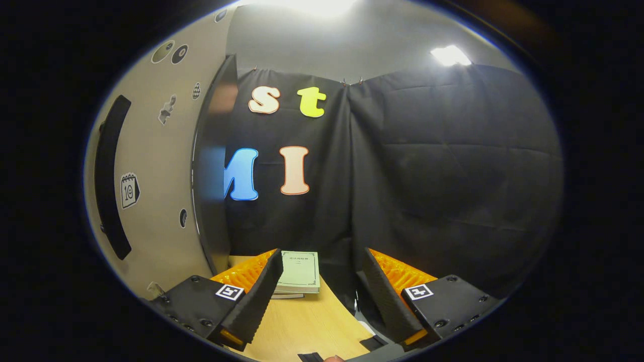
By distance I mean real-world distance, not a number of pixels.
The point at <332, 126> lies at a distance from the point at <316, 155> of about 22.3 cm.
From the viewpoint of this photo, the point at <315, 166> is 83.1 cm away.
Measured from the camera, the closer of the point at <332, 126> and the point at <394, 251> is the point at <394, 251>.
The distance between the lens and the point at <354, 209> is 78.4 cm.
